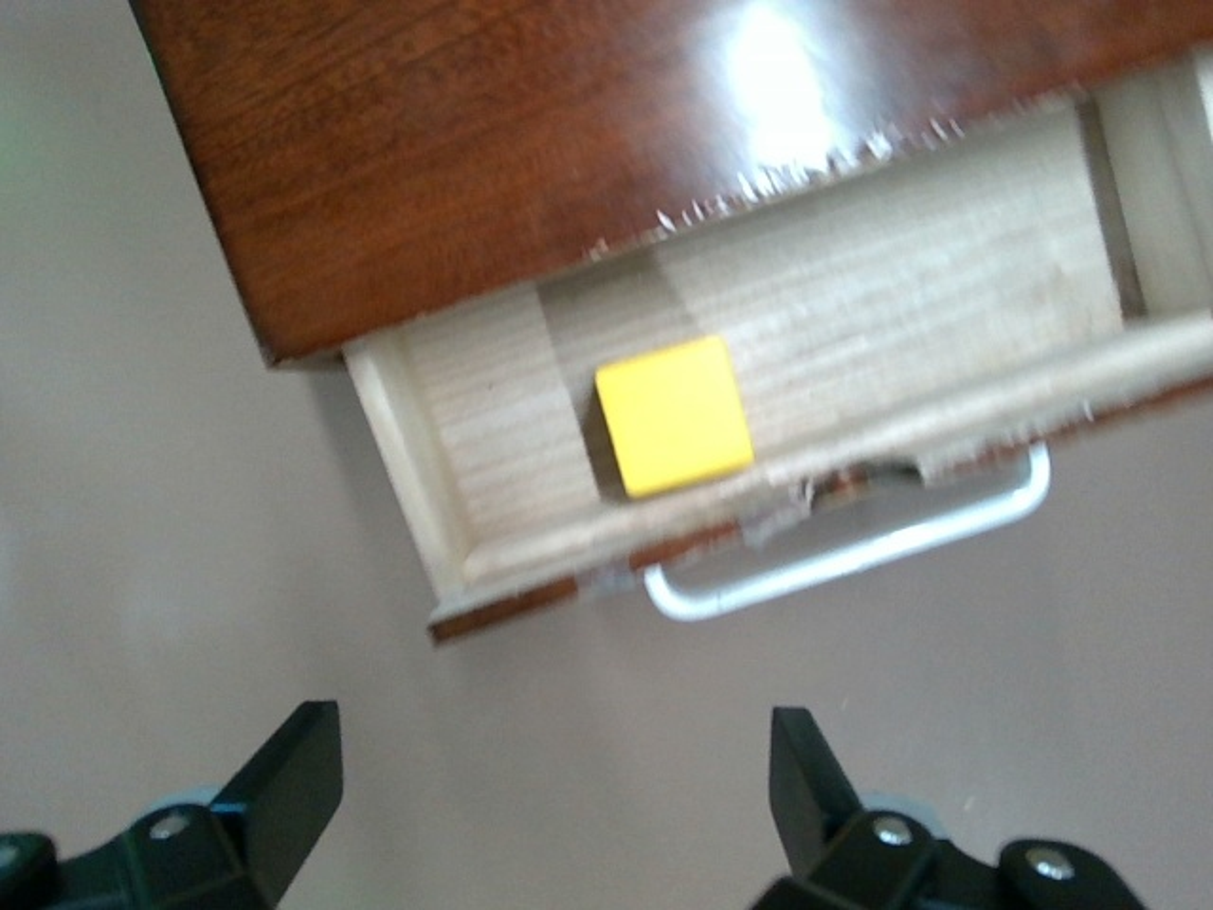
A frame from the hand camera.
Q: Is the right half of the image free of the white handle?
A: no
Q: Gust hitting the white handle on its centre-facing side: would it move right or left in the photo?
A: right
